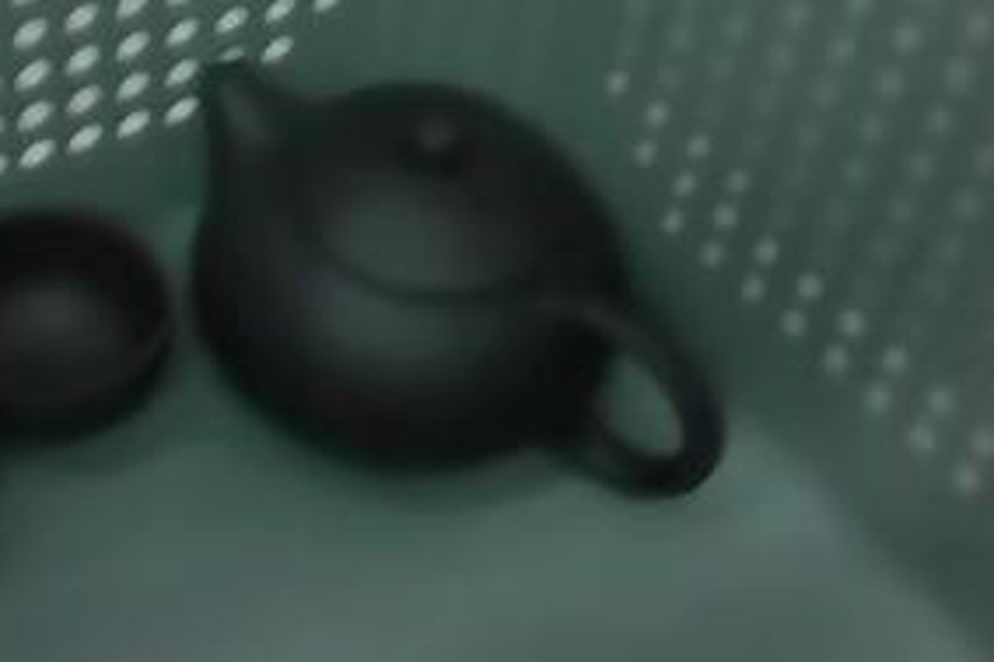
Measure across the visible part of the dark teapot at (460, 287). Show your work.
Actual size ≈ 7.2 cm
Opposite edges: (442, 464), (481, 98)
Size in pixels = sqrt((481 - 442)^2 + (464 - 98)^2) = 368 px
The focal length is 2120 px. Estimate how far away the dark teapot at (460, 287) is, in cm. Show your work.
Distance from the camera = focal length * actual size / size in pixels = 2120 * 7.2 / 368 = 41.5 cm
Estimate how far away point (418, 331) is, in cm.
38.4
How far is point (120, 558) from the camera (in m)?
0.392
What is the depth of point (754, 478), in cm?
41.1
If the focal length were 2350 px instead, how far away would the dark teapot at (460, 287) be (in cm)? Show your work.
Distance from the camera = focal length * actual size / size in pixels = 2350 * 7.2 / 368 = 46.0 cm
